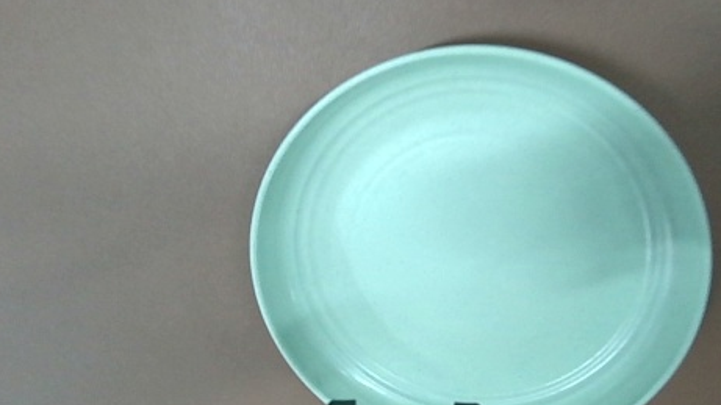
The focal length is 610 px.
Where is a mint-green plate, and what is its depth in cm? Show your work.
Location: (479, 227)
Endpoints: (255, 213), (708, 286)
Apparent size = sqrt((708 - 255)^2 + (286 - 213)^2) = 459 px
True size ≈ 19.6 cm
Depth = focal length * true size / apparent size = 610 * 19.6 / 459 = 26.0 cm
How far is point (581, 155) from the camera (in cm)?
25.9
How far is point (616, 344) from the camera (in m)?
0.287
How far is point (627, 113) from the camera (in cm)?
23.4
